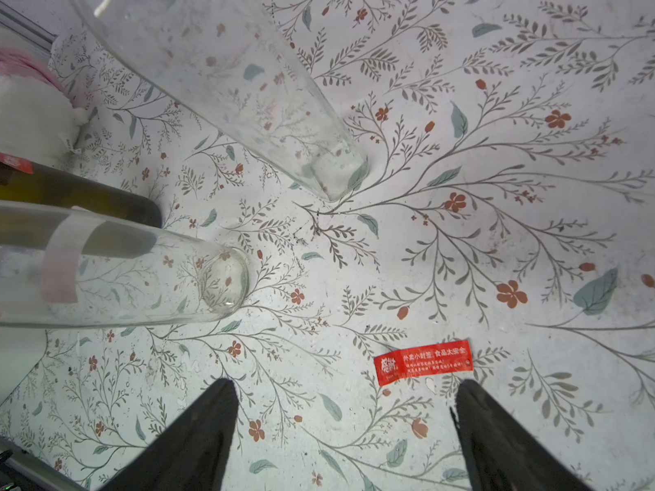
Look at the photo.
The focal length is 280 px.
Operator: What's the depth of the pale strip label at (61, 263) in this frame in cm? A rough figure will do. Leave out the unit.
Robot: 18
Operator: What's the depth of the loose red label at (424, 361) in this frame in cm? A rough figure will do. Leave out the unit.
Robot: 22
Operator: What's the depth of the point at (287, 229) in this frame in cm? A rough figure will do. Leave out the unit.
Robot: 29
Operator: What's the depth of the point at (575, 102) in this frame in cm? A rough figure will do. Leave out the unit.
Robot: 19
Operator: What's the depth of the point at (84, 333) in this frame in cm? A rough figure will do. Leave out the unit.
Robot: 42
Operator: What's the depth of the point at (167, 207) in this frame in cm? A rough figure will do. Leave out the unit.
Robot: 38
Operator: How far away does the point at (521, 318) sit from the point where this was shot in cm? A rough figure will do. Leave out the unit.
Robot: 19
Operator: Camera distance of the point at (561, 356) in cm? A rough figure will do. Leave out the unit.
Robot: 18
